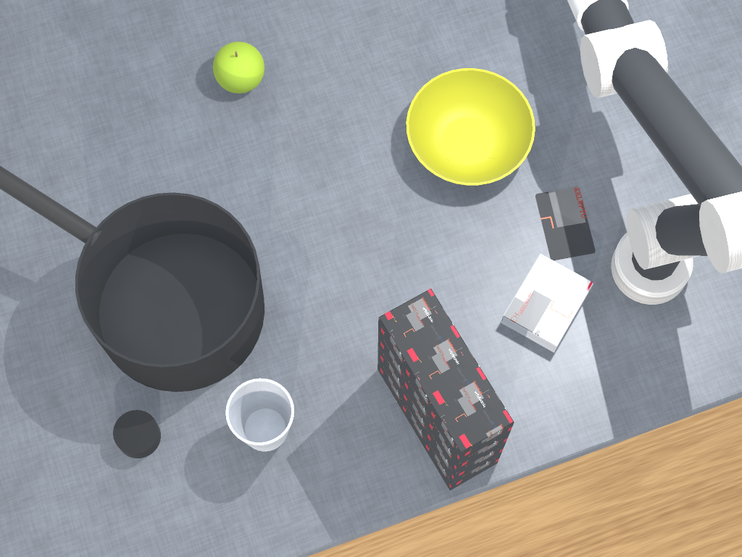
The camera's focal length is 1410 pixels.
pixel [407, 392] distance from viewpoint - 4.9 feet.
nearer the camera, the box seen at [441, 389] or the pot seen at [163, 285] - The box.
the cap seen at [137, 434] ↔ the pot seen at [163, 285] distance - 0.6 feet.
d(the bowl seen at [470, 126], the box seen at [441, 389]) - 1.4 feet.
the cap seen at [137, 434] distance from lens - 5.1 feet.
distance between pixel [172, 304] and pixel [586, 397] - 1.6 feet.
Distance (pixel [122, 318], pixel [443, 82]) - 1.5 feet.
